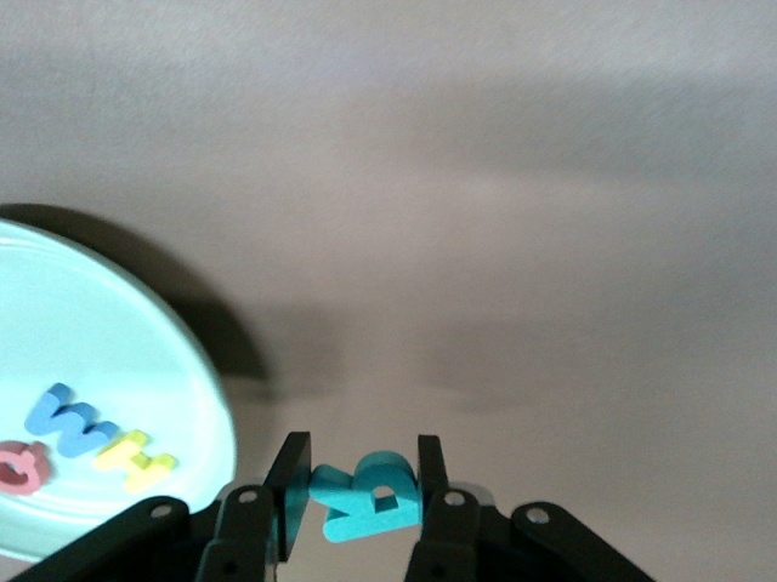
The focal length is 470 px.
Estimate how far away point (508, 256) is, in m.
0.203
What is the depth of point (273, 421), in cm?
24.3
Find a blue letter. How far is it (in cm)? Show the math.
Position in the image: (72, 418)
Edges: (37, 400), (97, 448)
Size in pixels = √((97 − 37)² + (448 − 400)²) = 77 px
Physical size ≈ 3.7 cm
Depth = focal length × physical size ÷ size in pixels = 470 × 3.7 ÷ 77 = 22.6 cm
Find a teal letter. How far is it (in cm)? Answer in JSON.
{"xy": [363, 495], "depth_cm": 14.9}
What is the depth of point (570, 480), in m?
0.257
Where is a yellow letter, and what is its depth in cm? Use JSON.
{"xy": [134, 456], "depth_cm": 24.4}
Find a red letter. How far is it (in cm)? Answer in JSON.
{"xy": [23, 468], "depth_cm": 25.2}
